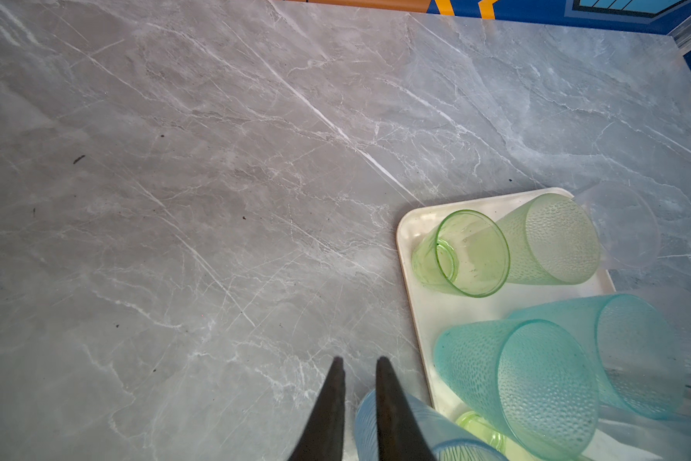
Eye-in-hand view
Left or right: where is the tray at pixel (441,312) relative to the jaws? right
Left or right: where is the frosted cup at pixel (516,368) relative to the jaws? right
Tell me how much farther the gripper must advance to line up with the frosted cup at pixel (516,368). 52 millimetres
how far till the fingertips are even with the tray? 157 millimetres
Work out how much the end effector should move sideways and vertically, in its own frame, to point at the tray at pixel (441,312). 92 millimetres right, 125 millimetres down
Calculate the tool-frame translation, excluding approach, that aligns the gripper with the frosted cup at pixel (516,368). 104 millimetres right, 69 millimetres down
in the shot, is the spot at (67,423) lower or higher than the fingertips lower
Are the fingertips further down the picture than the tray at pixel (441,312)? yes
